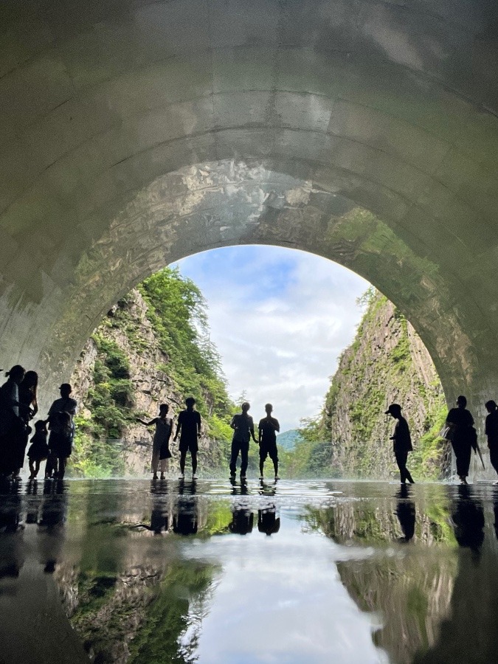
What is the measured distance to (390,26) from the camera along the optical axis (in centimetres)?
679

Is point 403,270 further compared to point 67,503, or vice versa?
point 403,270

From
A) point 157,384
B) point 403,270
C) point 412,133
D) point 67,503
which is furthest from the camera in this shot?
point 157,384

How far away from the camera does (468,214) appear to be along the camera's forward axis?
9.48m

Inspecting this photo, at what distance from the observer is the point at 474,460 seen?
13.1 metres

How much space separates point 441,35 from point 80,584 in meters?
7.05

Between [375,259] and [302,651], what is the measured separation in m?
12.3

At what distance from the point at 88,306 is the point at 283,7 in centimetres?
802

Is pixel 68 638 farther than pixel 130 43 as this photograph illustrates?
No

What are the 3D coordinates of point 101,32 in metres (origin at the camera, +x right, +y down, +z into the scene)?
(-1.76, -3.57, 6.82)

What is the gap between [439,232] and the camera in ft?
34.4

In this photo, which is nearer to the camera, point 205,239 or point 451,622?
point 451,622

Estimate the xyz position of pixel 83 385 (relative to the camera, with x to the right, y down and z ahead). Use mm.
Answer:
(-6913, 2237, 23891)

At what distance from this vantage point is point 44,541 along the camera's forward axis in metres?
2.89

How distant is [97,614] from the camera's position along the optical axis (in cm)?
152

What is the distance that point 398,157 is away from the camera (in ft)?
30.0

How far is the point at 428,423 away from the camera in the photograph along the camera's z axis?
83.6ft

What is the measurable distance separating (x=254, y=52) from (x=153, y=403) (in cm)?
2254

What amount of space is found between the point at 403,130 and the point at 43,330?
7.57 m

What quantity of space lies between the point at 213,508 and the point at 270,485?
590 centimetres

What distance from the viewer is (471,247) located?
1016 centimetres

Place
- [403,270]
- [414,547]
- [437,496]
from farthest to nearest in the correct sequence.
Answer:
1. [403,270]
2. [437,496]
3. [414,547]

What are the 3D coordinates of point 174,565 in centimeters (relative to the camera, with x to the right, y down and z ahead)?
(-28, 89, 218)
